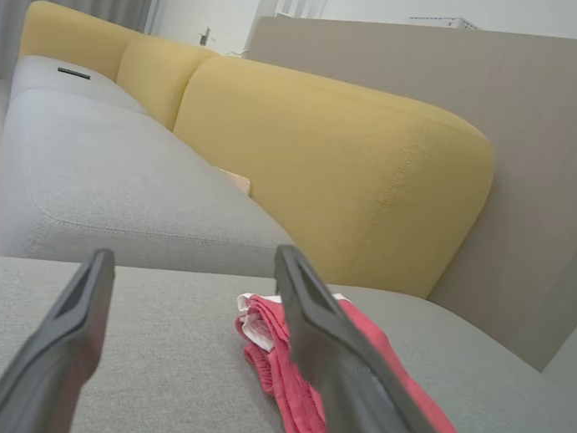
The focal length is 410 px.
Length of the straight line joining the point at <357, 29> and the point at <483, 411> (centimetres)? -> 120.3 centimetres
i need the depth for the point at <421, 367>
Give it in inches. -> 19.6 inches
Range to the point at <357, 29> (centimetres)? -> 137.4 centimetres
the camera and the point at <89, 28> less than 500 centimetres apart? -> yes
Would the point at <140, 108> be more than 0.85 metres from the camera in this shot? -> yes
